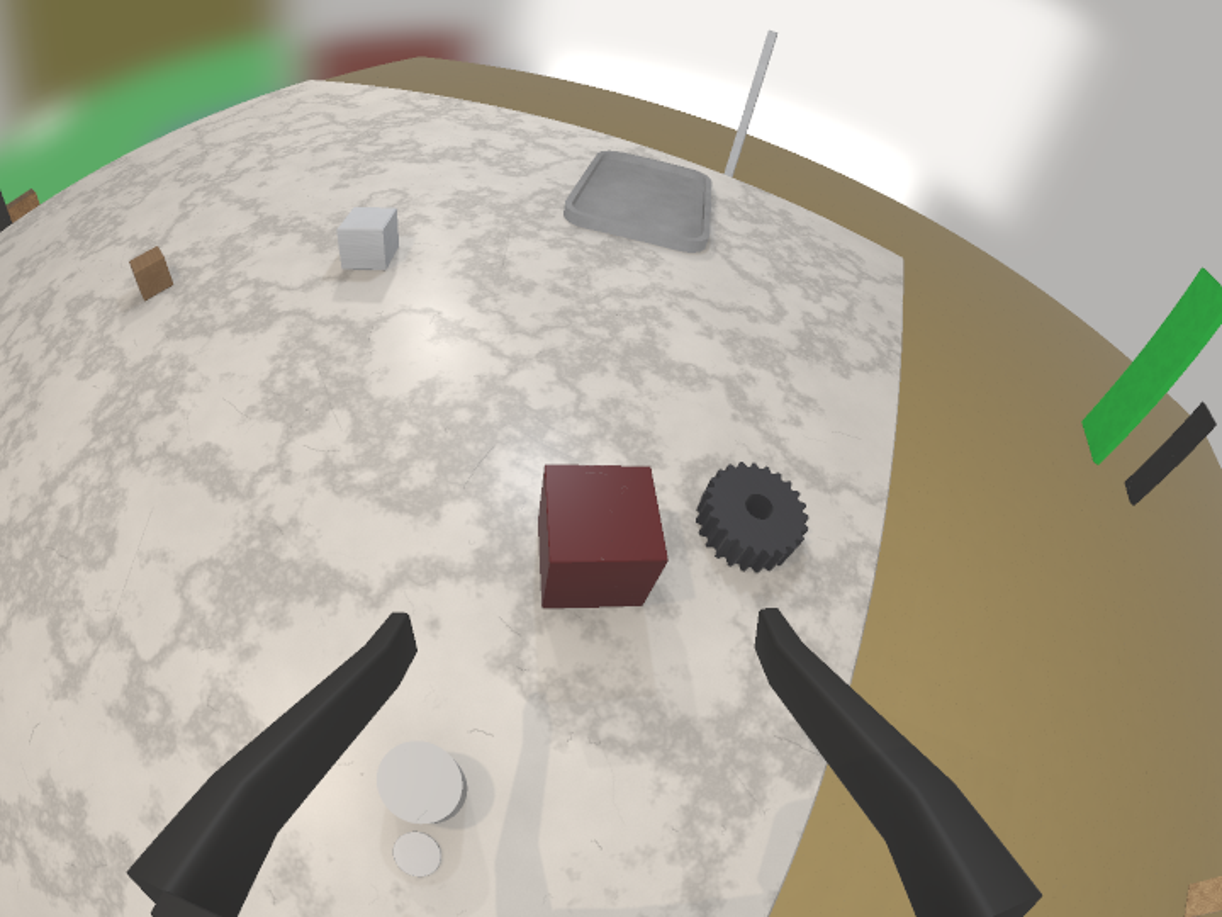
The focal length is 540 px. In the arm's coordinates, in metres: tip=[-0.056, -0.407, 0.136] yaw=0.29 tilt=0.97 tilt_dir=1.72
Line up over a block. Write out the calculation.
Block: at (599, 535)
Where the gripper would land if lowered straight down: (553, 710)
Error right in the image ≈ 0.013 m
Error up in the image ≈ 0.063 m
Image right, in the arm's axes = (cos(yaw), sin(yaw)) = (cos(0.29), sin(0.29)) = (0.958, 0.286)
Image up, in the arm's axes = (-sin(yaw), cos(yaw)) = (-0.286, 0.958)
Move = error right * image right + error up * image up = 0.013 * (0.958, 0.286) + 0.063 * (-0.286, 0.958) = (-0.006, 0.064) m
Target = tip + move = (-0.056, -0.407) + (-0.006, 0.064) = (-0.062, -0.343) m
Distance to move = sqrt((-0.006)^2 + 0.064^2) = 0.064 m
Lined up already (within 0.02 m)? 0.064 >= 0.02, so no
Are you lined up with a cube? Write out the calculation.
Cube: at (369, 238)
Where the gripper would land if lowered straight down: (553, 710)
Error right in the image ≈ -0.166 m
Error up in the image ≈ 0.317 m
Image right, in the arm's axes = (cos(yaw), sin(yaw)) = (cos(0.29), sin(0.29)) = (0.958, 0.286)
Image up, in the arm's axes = (-sin(yaw), cos(yaw)) = (-0.286, 0.958)
Move = error right * image right + error up * image up = -0.166 * (0.958, 0.286) + 0.317 * (-0.286, 0.958) = (-0.250, 0.256) m
Target = tip + move = (-0.056, -0.407) + (-0.250, 0.256) = (-0.306, -0.151) m
Distance to move = sqrt((-0.250)^2 + 0.256^2) = 0.358 m
Lined up (within 0.02 m)? 0.358 >= 0.02, so no
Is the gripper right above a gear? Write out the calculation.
Gear: at (744, 530)
Where the gripper would land if lowered straight down: (553, 710)
Error right in the image ≈ 0.093 m
Error up in the image ≈ 0.089 m
Image right, in the arm's axes = (cos(yaw), sin(yaw)) = (cos(0.29), sin(0.29)) = (0.958, 0.286)
Image up, in the arm's axes = (-sin(yaw), cos(yaw)) = (-0.286, 0.958)
Move = error right * image right + error up * image up = 0.093 * (0.958, 0.286) + 0.089 * (-0.286, 0.958) = (0.064, 0.112) m
Target = tip + move = (-0.056, -0.407) + (0.064, 0.112) = (0.008, -0.295) m
Distance to move = sqrt(0.064^2 + 0.112^2) = 0.129 m
Lined up (within 0.02 m)? 0.129 >= 0.02, so no
